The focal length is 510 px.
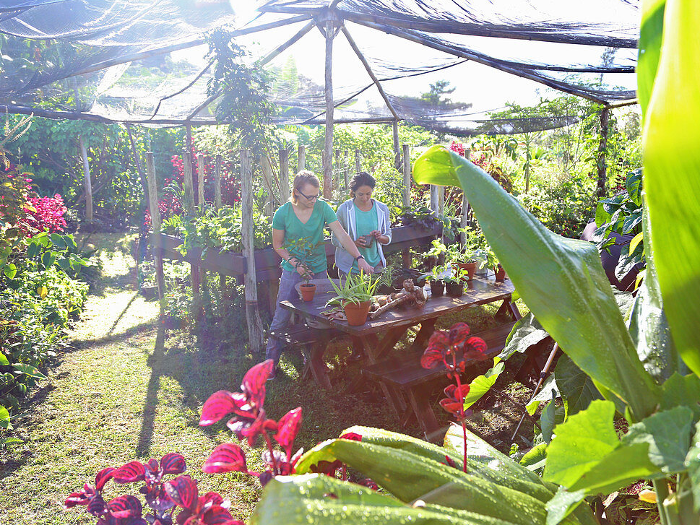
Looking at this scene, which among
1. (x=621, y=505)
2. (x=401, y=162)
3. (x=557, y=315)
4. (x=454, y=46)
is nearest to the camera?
(x=557, y=315)

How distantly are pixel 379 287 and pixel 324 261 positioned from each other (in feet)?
1.72

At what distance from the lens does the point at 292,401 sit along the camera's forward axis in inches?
145

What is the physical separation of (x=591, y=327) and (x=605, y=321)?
30 millimetres

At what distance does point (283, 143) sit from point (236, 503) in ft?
14.0

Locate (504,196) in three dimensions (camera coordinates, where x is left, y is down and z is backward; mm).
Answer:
(-211, -90, -687)

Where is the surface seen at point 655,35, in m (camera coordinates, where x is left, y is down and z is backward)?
(-0.38, -0.28, -0.63)

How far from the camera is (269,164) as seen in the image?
518cm

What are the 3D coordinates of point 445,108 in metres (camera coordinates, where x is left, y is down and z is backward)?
(-1.30, -2.10, -6.90)

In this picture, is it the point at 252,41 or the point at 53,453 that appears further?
the point at 252,41

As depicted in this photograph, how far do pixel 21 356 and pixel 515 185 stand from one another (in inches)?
290

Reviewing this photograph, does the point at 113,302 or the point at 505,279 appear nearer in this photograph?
the point at 505,279

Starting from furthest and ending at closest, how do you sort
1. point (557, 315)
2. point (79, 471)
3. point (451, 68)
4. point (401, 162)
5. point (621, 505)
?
point (401, 162) → point (451, 68) → point (79, 471) → point (621, 505) → point (557, 315)

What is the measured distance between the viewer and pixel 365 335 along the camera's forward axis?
337 centimetres

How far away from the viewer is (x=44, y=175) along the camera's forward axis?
1035 centimetres

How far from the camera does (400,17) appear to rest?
13.0ft

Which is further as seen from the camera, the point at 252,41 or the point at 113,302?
the point at 113,302

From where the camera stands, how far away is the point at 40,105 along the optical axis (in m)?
6.48

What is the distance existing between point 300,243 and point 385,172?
5.11 metres

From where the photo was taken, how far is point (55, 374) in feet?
13.7

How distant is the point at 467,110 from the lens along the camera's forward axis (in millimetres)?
6777

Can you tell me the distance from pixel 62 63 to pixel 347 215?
113 inches

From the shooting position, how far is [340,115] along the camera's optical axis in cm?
826
